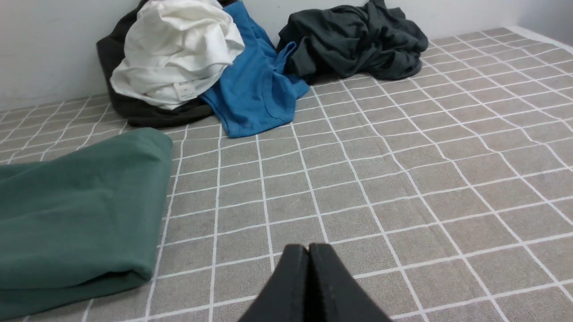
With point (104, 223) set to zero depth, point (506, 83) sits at 8.4 inches.
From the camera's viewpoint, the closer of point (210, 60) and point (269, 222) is point (269, 222).
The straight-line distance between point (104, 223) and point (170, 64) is 11.8 inches.
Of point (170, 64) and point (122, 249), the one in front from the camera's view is point (122, 249).
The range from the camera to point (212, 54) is 22.5 inches.
